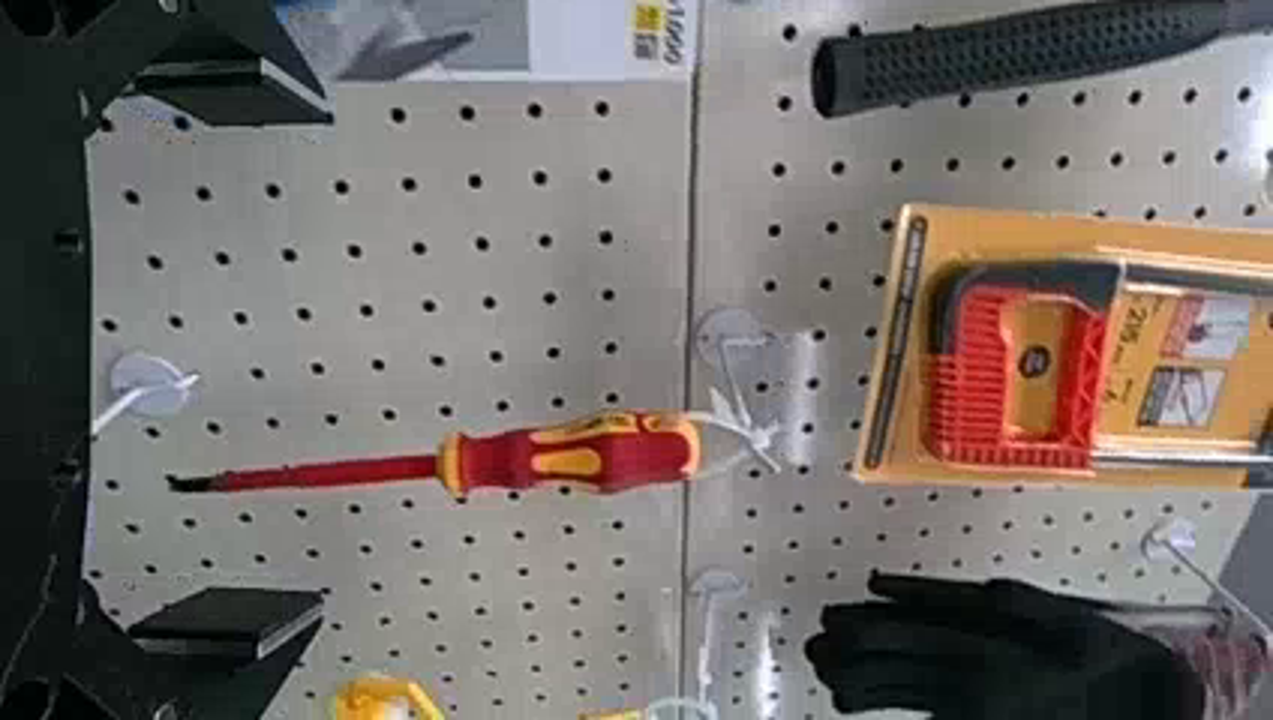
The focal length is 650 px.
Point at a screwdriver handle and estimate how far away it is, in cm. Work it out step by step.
Location: (616, 451)
Opposite edges: (443, 478), (698, 439)
Size in the image = sqrt((698 - 443)^2 + (478 - 439)^2) = 258 px
Physical size ≈ 9.9 cm
Distance from the camera = focal length * physical size / size in the image = 650 * 9.9 / 258 = 24.9 cm
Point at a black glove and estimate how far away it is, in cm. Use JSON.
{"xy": [995, 652], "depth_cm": 33.8}
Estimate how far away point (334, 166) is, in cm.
28.2
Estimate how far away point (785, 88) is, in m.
0.293
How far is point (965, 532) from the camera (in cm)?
42.8
